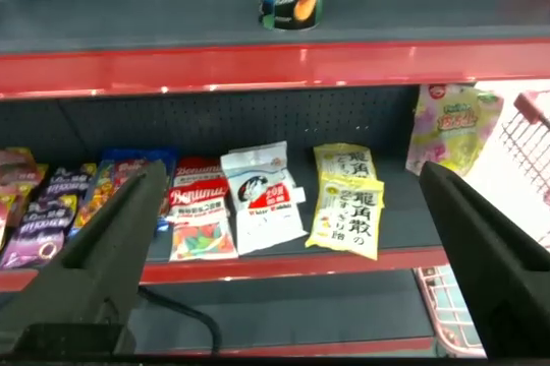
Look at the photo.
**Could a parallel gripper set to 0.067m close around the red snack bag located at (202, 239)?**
no

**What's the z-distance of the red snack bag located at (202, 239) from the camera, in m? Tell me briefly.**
The distance from the camera to the red snack bag located at (202, 239) is 0.646m.

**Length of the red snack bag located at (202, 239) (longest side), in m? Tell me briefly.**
The actual length of the red snack bag located at (202, 239) is close to 0.161m.

